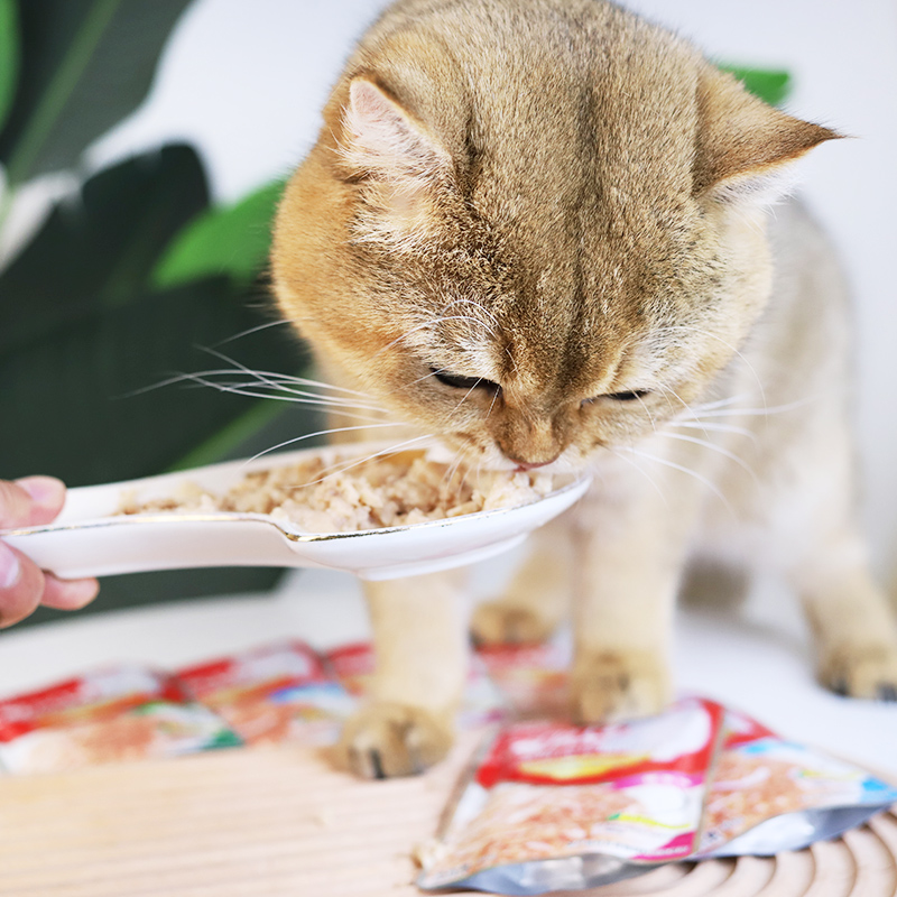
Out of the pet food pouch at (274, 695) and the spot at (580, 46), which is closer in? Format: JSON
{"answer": "spot at (580, 46)"}
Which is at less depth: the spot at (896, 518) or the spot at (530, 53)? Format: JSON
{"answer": "spot at (530, 53)"}
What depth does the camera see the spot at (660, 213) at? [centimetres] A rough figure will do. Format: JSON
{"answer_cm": 29}
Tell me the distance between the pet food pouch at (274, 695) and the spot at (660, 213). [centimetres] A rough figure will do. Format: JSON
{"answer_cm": 18}
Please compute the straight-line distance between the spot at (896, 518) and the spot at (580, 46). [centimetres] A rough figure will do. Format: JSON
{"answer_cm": 24}
